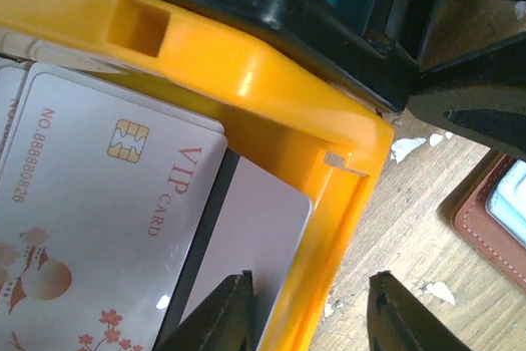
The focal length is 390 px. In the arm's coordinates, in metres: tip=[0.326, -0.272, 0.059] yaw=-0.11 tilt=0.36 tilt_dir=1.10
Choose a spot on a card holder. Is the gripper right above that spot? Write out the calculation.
Card holder: pixel (474, 225)
Going straight down, the gripper lands at: (306, 284)
Gap right in the picture ≈ 0.067 m
Gap up in the picture ≈ 0.002 m
Picture right, in the arm's axes = (cos(yaw), sin(yaw)) = (cos(-0.11), sin(-0.11)) = (0.994, -0.110)
Picture up, in the arm's axes = (-sin(yaw), cos(yaw)) = (0.110, 0.994)
Move = gap right × picture right + gap up × picture up = 0.067 × (0.994, -0.110) + 0.002 × (0.110, 0.994) = (0.067, -0.005) m
Goal = tip + move = (0.326, -0.272) + (0.067, -0.005) = (0.393, -0.277) m
Distance to move = √(0.067² + (-0.005)²) = 0.067 m
Lined up (within 0.02 m)? 0.067 ≥ 0.02, so no
